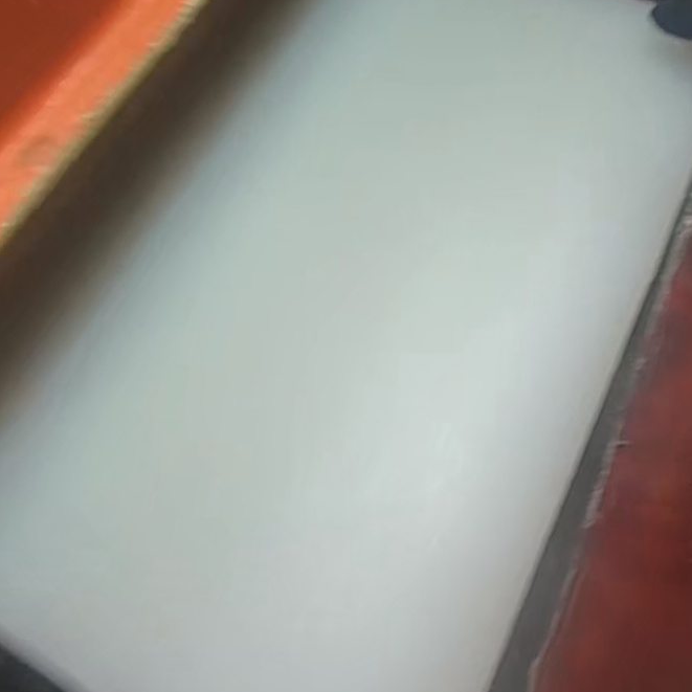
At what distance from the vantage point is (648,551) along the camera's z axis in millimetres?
404

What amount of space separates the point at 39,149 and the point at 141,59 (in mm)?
75

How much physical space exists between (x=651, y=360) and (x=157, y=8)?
1.301ft

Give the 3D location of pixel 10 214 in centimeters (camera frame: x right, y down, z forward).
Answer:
(-16.7, -7.1, 34.0)

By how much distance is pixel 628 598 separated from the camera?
403mm

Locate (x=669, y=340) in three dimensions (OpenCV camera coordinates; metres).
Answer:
(0.235, -0.004, 0.425)

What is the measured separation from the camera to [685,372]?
419 mm

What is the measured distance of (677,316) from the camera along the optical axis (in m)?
0.42

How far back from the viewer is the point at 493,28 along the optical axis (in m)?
0.51

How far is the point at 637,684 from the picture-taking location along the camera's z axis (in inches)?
15.39

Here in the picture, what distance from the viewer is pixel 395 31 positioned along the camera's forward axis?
0.53 meters

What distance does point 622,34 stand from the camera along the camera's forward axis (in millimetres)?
470

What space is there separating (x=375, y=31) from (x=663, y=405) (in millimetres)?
397

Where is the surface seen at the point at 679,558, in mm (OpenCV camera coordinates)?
(216, 134, 398)

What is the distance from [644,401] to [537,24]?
1.089 ft

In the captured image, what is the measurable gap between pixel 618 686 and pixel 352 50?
0.52 meters

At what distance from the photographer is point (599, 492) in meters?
0.41
